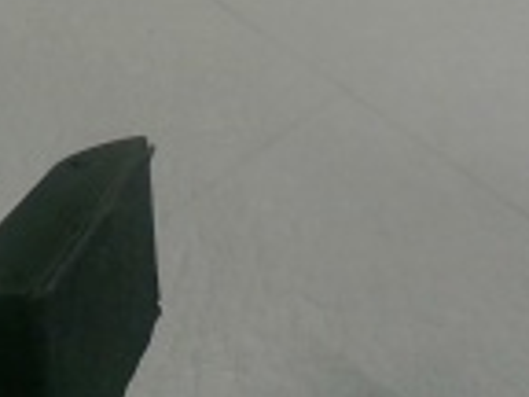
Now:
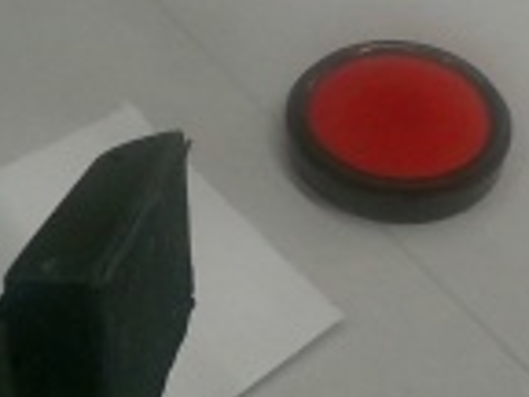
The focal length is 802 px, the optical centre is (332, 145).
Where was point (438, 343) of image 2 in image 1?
out of view
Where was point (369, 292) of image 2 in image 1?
out of view
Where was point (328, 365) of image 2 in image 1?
out of view
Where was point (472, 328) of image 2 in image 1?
out of view
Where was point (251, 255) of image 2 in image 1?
out of view
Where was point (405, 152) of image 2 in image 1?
out of view
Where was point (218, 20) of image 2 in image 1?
out of view
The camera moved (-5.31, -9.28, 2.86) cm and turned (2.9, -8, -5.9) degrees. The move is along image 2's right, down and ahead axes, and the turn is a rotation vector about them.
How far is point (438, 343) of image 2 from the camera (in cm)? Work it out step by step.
Same point in image 1: out of view, so can't triangulate
Depth ≈ 20.3 cm
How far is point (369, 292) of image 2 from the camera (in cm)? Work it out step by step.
Same point in image 1: out of view, so can't triangulate
Depth ≈ 21.3 cm
